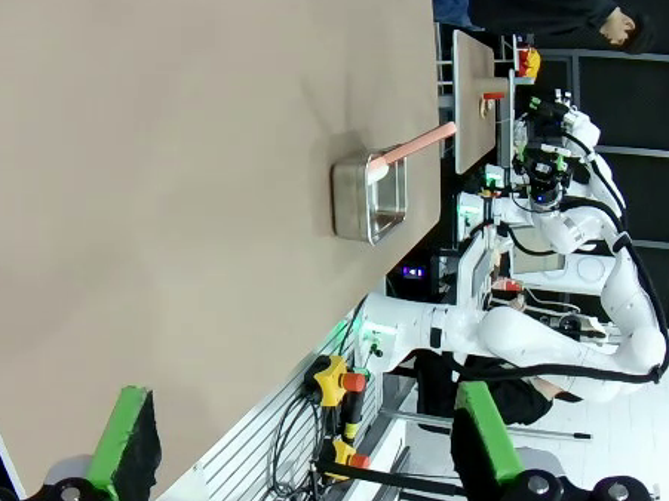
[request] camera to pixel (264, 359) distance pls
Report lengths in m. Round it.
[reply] Its depth is about 0.60 m.
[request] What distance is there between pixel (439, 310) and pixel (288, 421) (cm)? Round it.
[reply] approx 46 cm
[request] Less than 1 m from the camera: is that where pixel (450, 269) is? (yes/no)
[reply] no
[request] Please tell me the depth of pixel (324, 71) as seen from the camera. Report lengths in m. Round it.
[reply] It's about 0.68 m away.
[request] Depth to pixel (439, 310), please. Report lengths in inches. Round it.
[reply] Roughly 49 in from the viewpoint.
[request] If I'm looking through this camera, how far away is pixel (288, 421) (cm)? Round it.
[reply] 97 cm, roughly.
